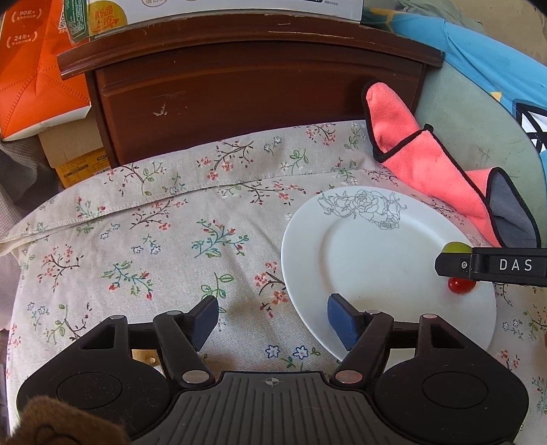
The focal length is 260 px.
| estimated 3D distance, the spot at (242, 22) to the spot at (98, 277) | 26 cm |
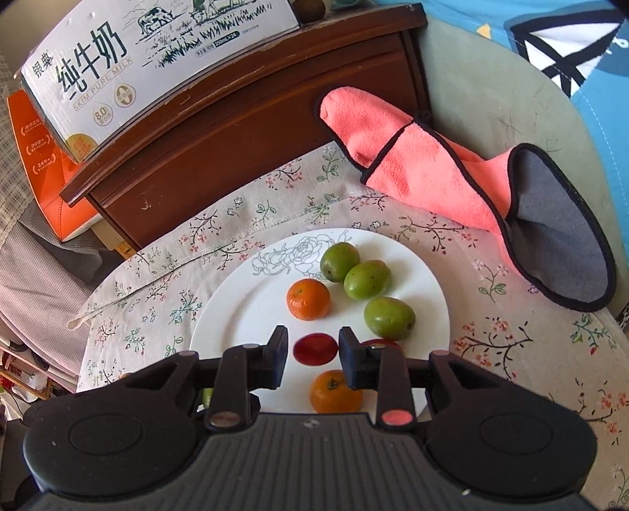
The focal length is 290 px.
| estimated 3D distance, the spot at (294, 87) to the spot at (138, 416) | 32 cm |
